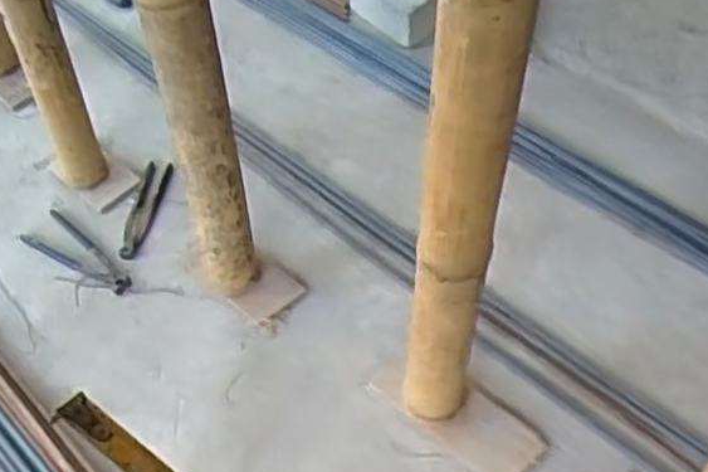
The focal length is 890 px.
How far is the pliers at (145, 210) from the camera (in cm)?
165.1
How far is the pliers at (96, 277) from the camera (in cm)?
161.8
